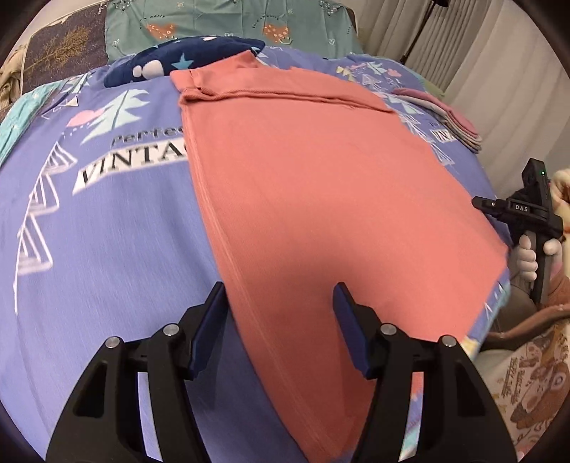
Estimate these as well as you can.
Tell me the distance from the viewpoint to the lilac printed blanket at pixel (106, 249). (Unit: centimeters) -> 10.8 centimeters
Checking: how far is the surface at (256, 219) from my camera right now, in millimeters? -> 141 millimeters
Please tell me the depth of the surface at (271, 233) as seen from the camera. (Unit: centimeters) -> 13.7 centimeters
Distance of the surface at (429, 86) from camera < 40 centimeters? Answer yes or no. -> no
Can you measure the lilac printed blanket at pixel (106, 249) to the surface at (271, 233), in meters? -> 0.111 meters
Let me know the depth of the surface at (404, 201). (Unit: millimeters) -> 188 millimeters
